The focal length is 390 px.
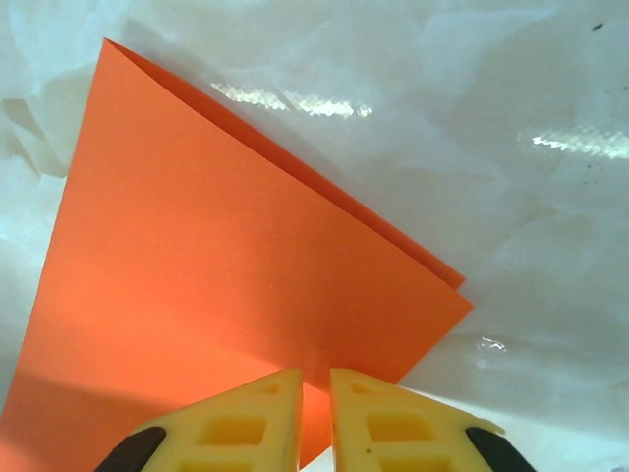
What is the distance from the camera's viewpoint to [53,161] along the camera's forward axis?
105mm

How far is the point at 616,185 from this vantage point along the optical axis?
0.231 ft

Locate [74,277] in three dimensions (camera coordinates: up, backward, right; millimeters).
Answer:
(-11, -115, -72)

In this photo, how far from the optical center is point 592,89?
2.63 inches

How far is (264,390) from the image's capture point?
0.078m

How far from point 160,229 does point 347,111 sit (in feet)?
0.183

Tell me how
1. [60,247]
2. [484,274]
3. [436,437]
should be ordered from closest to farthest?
1. [436,437]
2. [484,274]
3. [60,247]

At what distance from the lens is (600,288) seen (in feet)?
0.253

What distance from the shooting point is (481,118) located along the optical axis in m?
0.073

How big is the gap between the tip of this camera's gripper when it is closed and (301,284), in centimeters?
2.5

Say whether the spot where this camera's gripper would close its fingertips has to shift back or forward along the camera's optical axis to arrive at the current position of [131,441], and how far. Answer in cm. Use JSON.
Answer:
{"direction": "back", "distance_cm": 3.3}

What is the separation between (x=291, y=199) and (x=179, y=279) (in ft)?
0.132

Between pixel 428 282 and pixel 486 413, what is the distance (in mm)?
38

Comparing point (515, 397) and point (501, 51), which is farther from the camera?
point (515, 397)

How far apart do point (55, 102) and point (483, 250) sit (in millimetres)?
110

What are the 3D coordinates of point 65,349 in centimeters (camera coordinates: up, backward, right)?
(-3.7, -12.8, -8.3)

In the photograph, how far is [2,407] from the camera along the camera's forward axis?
15.3 cm

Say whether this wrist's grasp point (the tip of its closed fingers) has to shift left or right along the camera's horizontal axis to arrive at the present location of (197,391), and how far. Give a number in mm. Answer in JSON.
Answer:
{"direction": "left", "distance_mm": 37}

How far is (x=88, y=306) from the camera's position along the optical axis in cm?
11.7

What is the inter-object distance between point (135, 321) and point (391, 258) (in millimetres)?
78

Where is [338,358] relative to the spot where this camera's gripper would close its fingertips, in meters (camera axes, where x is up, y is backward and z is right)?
(0.005, -0.005, 0.005)

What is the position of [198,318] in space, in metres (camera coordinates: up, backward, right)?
(-0.021, -0.106, -0.032)

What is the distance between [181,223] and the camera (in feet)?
0.318

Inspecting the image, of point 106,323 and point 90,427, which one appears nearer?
point 106,323

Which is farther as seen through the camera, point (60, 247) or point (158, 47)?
point (60, 247)

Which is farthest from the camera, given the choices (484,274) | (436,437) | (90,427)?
(90,427)

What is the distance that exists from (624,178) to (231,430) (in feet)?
0.281
